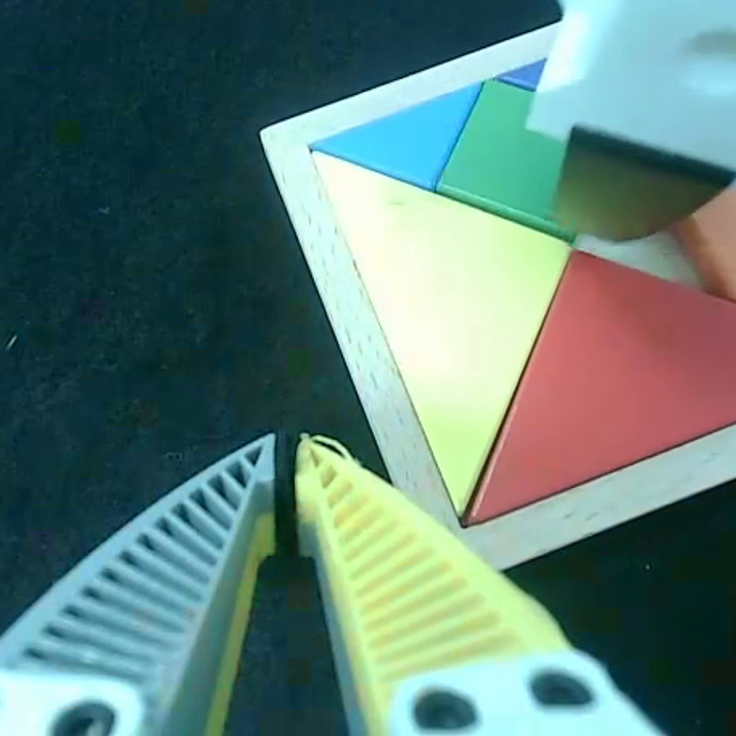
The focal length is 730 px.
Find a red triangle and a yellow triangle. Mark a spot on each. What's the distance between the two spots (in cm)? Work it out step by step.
Red triangle: pixel (661, 382), depth ≈ 16.5 cm
Yellow triangle: pixel (451, 316), depth ≈ 17.4 cm
Gap across the image ≈ 4.8 cm
Depth gap = 17.4 - 16.5 = 0.9 cm
Total distance = sqrt(gap across the image^2 + depth gap^2) = sqrt(4.8^2 + 0.9^2) = 4.9 cm
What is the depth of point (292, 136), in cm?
19.5
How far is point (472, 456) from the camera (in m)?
0.162
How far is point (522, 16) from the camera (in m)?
0.204
